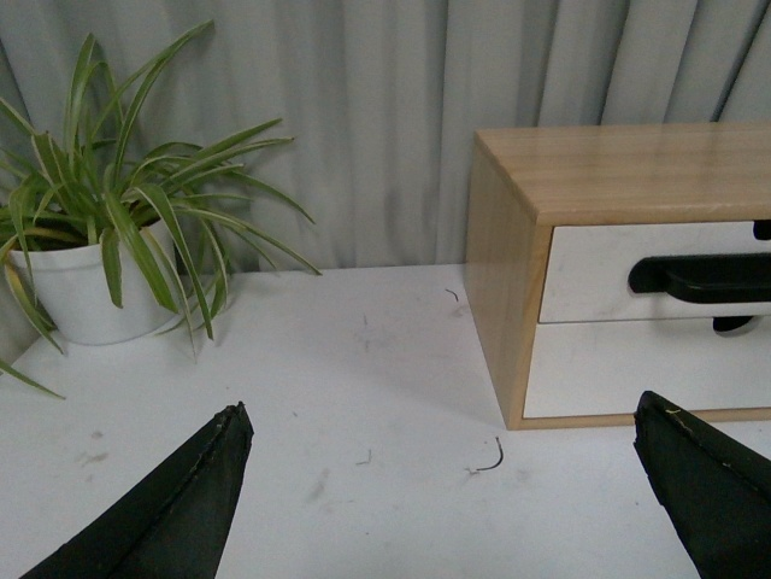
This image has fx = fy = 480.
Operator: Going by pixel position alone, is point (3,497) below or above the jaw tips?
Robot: Below
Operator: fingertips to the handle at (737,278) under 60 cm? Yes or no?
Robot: Yes
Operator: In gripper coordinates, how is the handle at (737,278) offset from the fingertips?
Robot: 23.0 cm to the right; 8.1 cm down; 20.8 cm forward
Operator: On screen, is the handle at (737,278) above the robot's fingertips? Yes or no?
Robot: Yes
